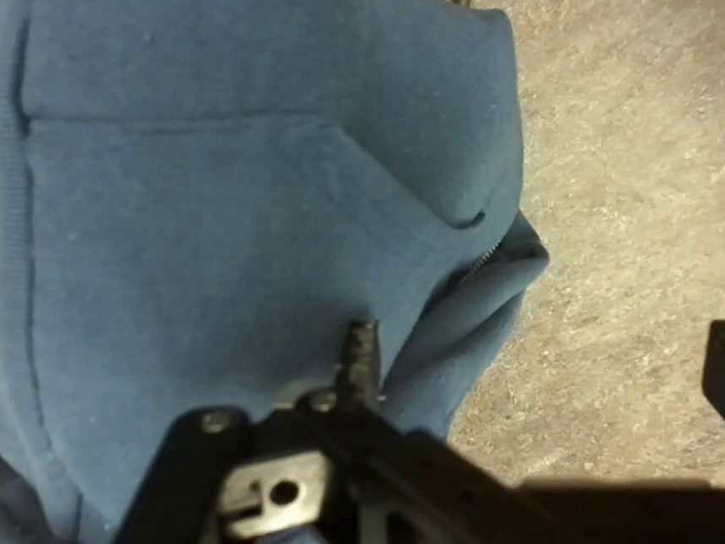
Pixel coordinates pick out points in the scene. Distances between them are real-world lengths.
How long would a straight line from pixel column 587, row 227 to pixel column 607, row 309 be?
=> 181 millimetres.
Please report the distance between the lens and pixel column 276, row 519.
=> 117 millimetres.
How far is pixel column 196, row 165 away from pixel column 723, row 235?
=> 1134 millimetres.
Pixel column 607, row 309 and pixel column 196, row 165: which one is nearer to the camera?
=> Pixel column 196, row 165.
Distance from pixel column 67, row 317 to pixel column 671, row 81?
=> 1040 millimetres.
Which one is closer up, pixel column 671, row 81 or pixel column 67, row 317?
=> Pixel column 67, row 317.
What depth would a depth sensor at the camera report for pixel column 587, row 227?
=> 1101 millimetres.
